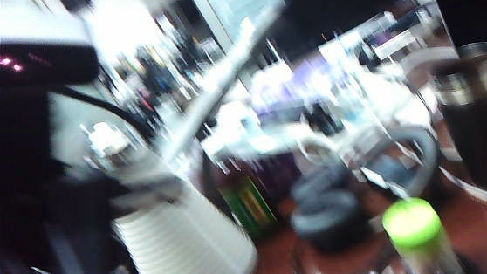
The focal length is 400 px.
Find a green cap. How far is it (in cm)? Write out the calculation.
Pixel: (412, 223)
Opposite edges: (390, 238), (434, 211)
Size in the image = √((434 − 390)² + (238 − 211)²) = 52 px
True size ≈ 5.0 cm
Depth = focal length × true size ÷ size in the image = 400 × 5.0 ÷ 52 = 38.5 cm
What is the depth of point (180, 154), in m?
0.646
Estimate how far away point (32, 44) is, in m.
0.149
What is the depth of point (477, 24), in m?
0.480
